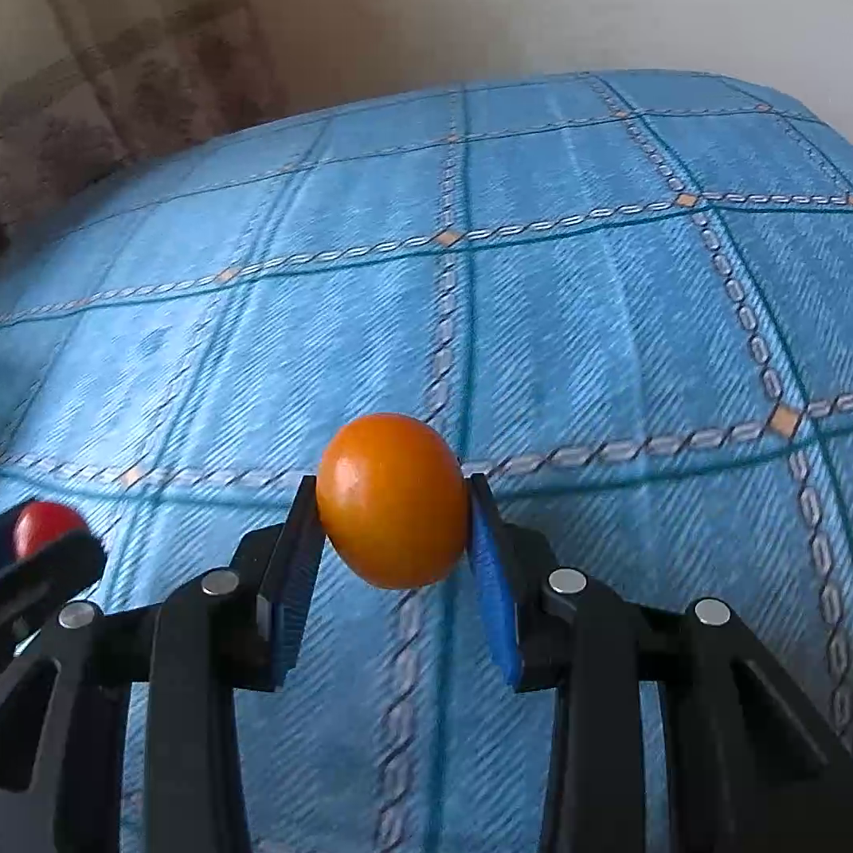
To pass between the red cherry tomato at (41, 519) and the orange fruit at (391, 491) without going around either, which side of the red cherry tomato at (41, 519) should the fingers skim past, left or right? right
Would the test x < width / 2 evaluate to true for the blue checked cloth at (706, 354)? no
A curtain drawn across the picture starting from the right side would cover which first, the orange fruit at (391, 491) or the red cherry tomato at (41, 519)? the orange fruit
